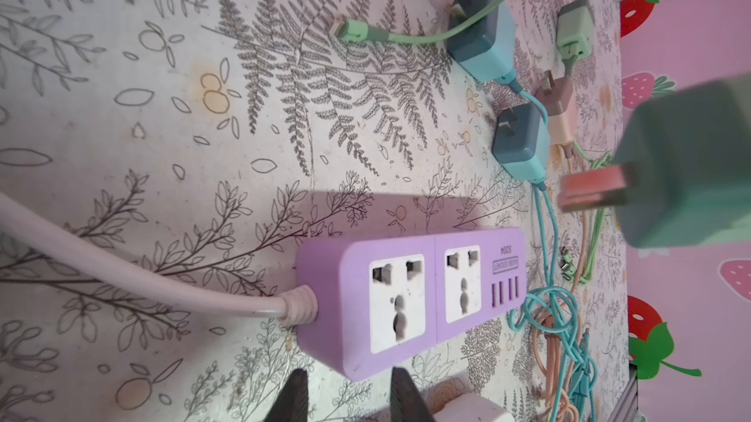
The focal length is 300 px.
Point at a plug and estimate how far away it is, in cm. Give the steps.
Location: (520, 142)
Opposite edges: (493, 137), (549, 146)
Apparent span = sqrt((549 - 493)^2 + (146 - 137)^2) = 57 px
Actual span ≈ 4.6 cm
Depth = focal length * actual span / apparent span = 300 * 4.6 / 57 = 24.2 cm
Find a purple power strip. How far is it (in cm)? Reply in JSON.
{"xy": [392, 287], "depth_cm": 12.3}
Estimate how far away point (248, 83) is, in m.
0.118
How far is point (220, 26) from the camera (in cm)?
11.1
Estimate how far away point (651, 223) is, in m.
0.071
